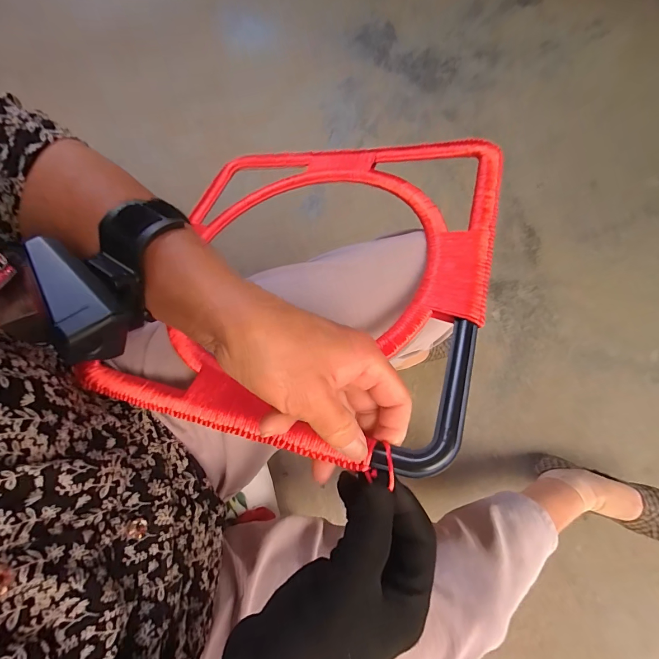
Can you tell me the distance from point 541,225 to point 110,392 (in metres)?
0.987

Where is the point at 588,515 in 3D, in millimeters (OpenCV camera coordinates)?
(533, 382, 716)

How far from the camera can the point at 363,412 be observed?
0.784ft

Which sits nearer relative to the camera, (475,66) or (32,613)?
(32,613)

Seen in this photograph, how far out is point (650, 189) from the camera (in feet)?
3.004

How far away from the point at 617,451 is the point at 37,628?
0.921 meters

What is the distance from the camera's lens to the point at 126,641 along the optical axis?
21.7cm

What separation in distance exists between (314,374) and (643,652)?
0.952 meters

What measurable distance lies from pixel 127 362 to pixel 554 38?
4.821 ft

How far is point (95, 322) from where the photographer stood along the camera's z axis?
16.8 centimetres

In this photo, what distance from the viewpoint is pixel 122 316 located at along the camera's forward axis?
17.5 cm

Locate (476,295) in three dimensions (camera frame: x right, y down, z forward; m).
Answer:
(0.110, -0.026, 0.262)

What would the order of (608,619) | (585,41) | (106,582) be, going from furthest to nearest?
(585,41) > (608,619) > (106,582)

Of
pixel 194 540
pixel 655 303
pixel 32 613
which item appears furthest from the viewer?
pixel 655 303

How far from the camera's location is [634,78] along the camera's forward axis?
982 millimetres

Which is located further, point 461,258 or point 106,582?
point 461,258

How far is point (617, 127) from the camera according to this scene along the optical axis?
964 millimetres

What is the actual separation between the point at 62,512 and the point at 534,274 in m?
0.952

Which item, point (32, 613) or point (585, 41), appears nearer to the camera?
point (32, 613)

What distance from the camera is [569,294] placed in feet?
2.734

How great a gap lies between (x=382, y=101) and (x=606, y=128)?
0.631 m

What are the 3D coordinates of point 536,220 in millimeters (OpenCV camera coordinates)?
(527, -279, 888)

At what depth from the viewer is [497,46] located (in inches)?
43.50
